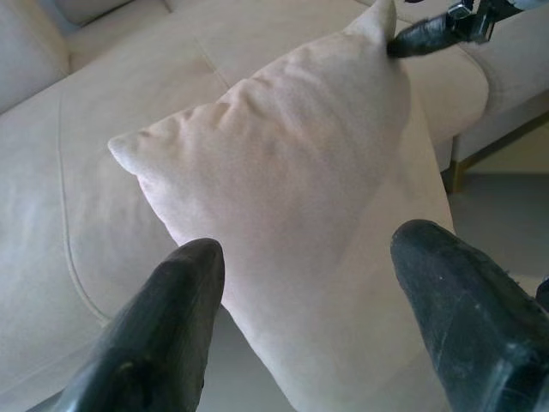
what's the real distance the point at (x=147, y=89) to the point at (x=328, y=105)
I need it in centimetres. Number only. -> 43.2
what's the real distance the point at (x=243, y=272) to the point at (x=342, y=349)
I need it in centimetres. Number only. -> 13.6
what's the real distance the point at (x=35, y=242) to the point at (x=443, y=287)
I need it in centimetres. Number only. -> 51.3
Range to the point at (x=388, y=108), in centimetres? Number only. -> 28.6
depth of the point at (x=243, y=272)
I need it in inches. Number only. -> 12.0
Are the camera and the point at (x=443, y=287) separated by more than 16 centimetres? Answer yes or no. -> No
